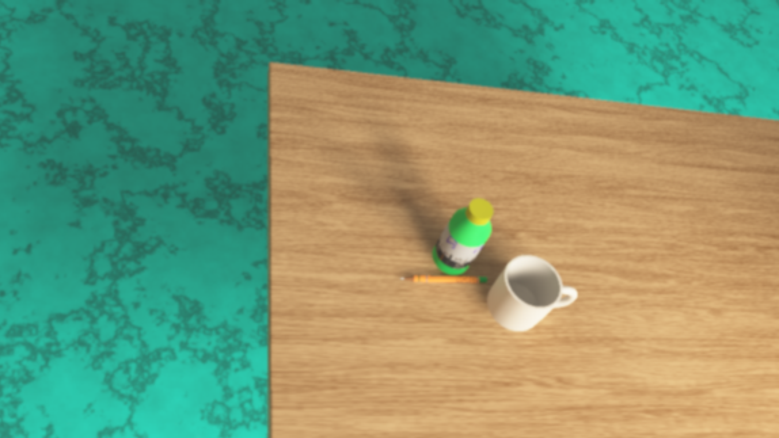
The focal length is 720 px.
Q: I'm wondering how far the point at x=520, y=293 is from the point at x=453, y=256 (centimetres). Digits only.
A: 10.9
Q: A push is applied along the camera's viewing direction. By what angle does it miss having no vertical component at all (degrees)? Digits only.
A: 53
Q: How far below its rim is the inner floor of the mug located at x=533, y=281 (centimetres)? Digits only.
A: 6.1
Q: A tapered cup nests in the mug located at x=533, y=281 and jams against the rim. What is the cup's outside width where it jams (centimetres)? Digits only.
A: 6.9
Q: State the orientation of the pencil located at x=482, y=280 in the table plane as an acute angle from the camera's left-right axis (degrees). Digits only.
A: 7
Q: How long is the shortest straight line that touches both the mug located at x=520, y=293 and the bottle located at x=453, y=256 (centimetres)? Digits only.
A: 3.8
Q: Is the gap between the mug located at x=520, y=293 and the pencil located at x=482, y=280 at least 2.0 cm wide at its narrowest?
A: no
